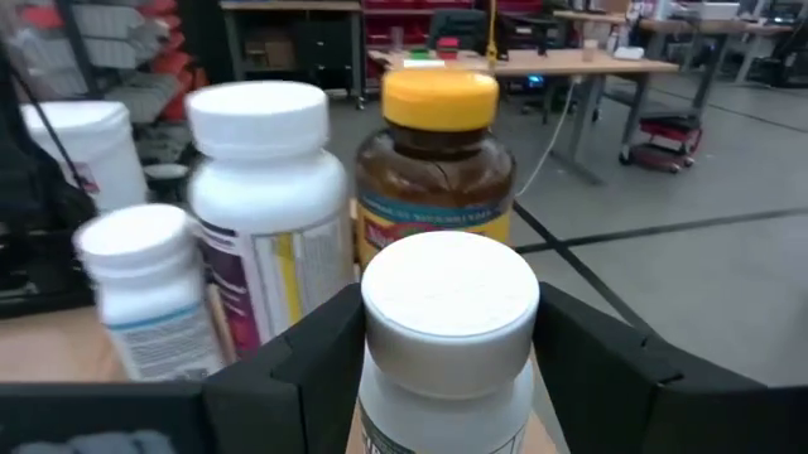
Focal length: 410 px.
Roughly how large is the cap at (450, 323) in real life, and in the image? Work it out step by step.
Real size ≈ 4.2 cm
Edges: (450, 231), (450, 397)
Size in the image = 397 - 231 = 166 px
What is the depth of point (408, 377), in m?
0.089
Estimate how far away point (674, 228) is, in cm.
224.6
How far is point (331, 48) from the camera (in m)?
3.905
